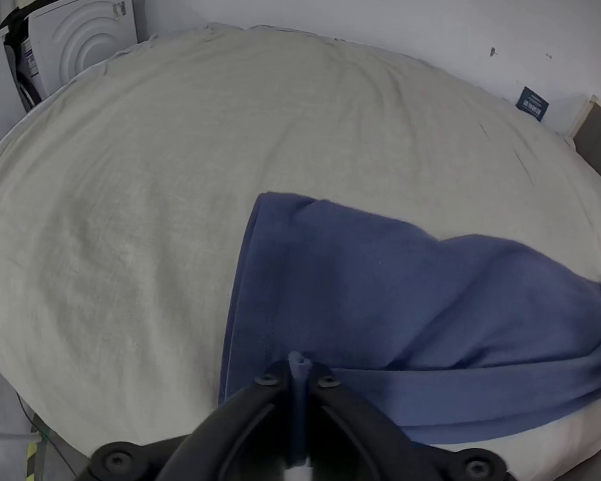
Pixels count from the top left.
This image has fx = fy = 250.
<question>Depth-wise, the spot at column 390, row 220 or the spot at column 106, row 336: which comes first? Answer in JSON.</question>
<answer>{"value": "spot at column 106, row 336"}</answer>
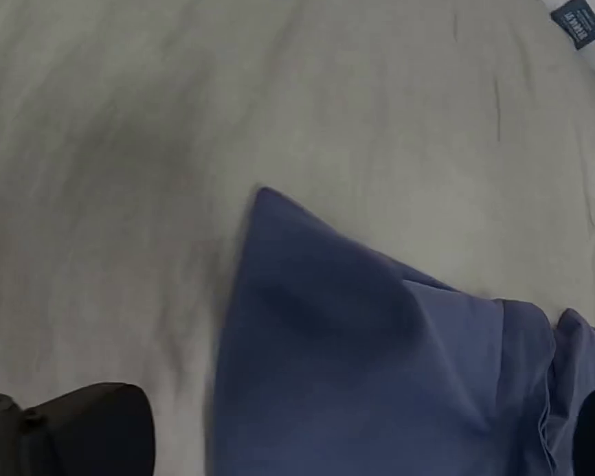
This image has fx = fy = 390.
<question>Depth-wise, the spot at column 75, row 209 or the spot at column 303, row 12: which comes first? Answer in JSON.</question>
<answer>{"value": "spot at column 75, row 209"}</answer>
